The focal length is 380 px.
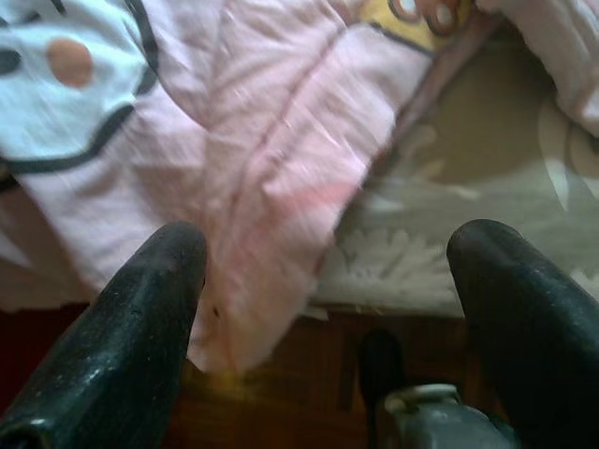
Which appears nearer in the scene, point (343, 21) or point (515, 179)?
point (343, 21)

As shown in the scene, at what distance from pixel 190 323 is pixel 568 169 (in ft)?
0.792

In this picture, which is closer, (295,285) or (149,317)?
(149,317)

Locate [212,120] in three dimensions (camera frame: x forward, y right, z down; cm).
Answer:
(21.4, -4.9, -5.9)

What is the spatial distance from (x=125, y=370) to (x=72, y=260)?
0.211 m

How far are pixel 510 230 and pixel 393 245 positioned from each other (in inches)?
6.23

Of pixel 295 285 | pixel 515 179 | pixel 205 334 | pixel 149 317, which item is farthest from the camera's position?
pixel 205 334

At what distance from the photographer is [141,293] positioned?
67mm

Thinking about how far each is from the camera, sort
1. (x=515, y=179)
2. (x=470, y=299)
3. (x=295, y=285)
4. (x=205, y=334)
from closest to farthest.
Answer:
(x=470, y=299)
(x=295, y=285)
(x=515, y=179)
(x=205, y=334)

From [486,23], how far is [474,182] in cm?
9.5

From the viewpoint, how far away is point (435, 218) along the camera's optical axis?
0.782 ft

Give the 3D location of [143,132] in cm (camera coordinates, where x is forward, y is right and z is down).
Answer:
(23.3, -9.6, -5.7)

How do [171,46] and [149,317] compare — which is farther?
[171,46]

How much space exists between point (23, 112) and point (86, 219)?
7.3 centimetres

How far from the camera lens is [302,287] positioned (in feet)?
0.610

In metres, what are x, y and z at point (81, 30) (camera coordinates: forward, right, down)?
(0.237, -0.137, -0.122)

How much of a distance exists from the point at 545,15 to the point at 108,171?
24.8 cm

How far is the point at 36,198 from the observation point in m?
0.226

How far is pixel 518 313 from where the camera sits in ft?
0.237

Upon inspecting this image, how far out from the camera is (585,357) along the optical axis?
2.29 inches

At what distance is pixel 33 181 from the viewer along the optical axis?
225 millimetres

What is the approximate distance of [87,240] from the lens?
233 millimetres

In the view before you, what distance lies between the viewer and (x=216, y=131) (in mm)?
208
